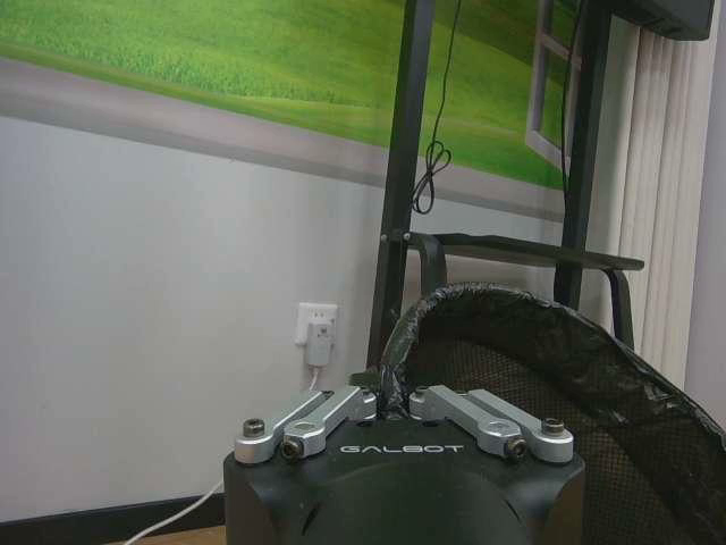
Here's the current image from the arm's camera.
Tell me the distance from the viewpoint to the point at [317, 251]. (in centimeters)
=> 90.6 cm
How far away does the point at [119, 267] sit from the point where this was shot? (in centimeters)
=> 74.9 cm
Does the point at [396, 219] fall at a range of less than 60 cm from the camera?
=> no
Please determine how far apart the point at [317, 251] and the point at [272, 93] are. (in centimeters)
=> 31.2 cm
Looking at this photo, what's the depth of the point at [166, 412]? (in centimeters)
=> 79.9 cm
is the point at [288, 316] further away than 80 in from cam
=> no
